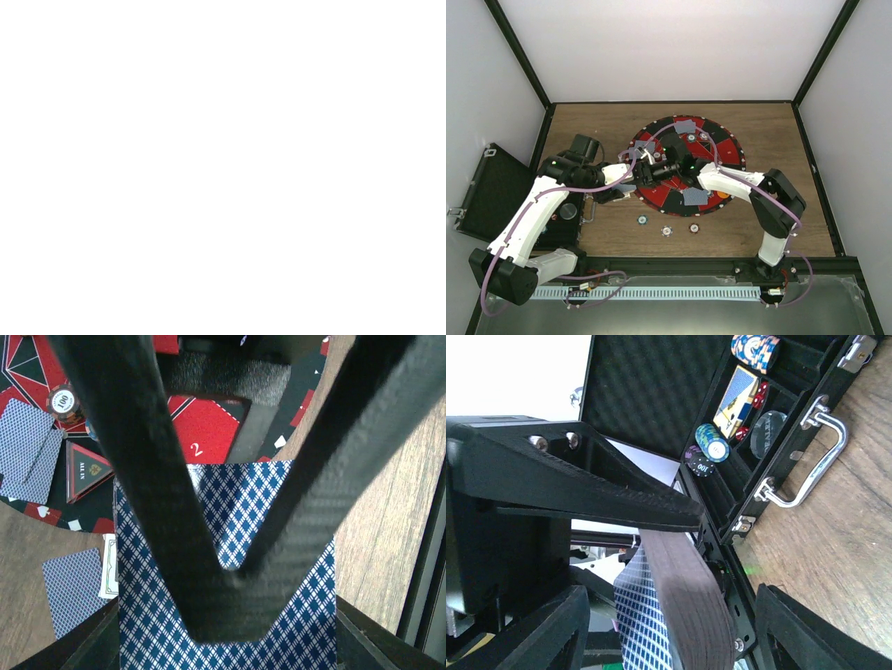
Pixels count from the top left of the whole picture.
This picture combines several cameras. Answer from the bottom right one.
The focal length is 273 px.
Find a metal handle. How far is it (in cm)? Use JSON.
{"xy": [807, 454], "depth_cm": 29.4}
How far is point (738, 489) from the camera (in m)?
0.384
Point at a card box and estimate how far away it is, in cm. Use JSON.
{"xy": [735, 402], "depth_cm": 39.5}
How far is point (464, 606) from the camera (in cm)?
9.8
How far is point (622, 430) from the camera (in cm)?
50.2
